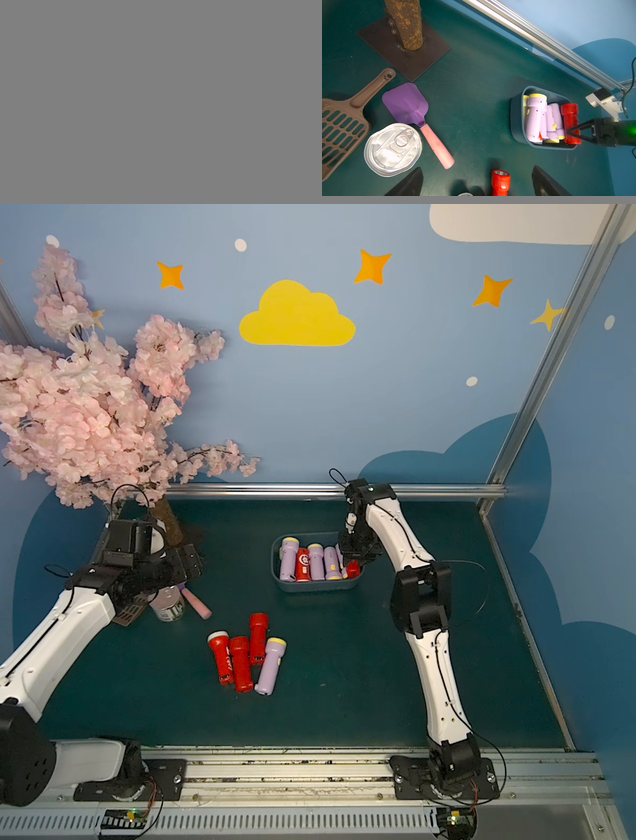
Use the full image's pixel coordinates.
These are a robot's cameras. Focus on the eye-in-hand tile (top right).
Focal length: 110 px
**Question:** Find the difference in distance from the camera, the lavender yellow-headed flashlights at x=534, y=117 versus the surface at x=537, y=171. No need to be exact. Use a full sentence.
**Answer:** The depth gap between the surface at x=537, y=171 and the farther lavender yellow-headed flashlights at x=534, y=117 is 20 cm.

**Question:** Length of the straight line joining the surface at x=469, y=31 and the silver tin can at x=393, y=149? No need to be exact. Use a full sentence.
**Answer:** Between the surface at x=469, y=31 and the silver tin can at x=393, y=149, the distance is 35 cm.

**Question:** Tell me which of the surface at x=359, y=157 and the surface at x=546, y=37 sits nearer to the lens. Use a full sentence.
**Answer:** Comparing the surface at x=359, y=157 and the surface at x=546, y=37, the smaller distance from the camera belongs to the surface at x=359, y=157.

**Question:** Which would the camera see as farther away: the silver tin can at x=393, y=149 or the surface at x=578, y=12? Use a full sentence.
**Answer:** In this photo, of the silver tin can at x=393, y=149 and the surface at x=578, y=12, the more distant one is the surface at x=578, y=12.

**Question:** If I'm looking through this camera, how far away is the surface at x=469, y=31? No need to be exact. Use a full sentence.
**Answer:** From the look of it, the surface at x=469, y=31 is 35 cm from the camera.

